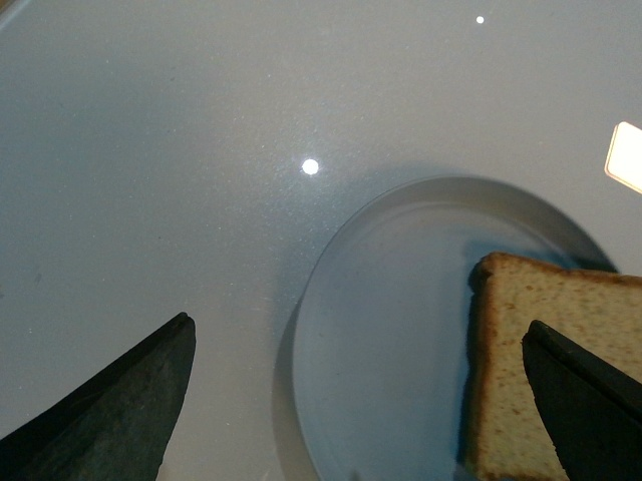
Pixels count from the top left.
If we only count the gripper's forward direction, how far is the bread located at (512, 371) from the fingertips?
6.1 cm along the approach axis.
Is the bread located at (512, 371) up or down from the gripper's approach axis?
The gripper should go down.
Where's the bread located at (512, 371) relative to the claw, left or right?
That's right.
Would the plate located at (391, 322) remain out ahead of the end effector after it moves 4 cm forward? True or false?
True.
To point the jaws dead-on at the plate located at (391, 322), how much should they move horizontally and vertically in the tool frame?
It's 2.9 cm right and 7.3 cm down.
